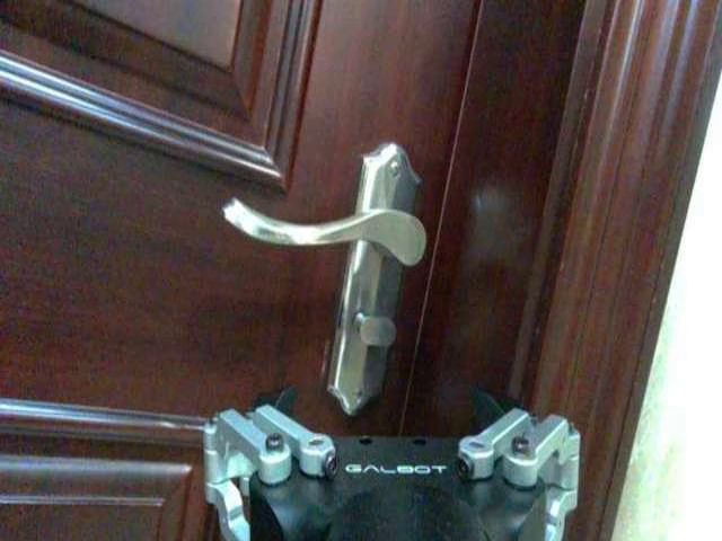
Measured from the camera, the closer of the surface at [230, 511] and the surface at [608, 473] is the surface at [230, 511].
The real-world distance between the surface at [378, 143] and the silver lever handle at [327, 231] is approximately 8.4 cm.
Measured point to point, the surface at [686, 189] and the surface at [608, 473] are 12.5 cm apart.
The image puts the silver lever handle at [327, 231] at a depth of 21.6 cm.
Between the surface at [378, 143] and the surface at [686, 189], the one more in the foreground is the surface at [686, 189].
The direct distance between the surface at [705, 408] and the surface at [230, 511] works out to 34.8 cm.
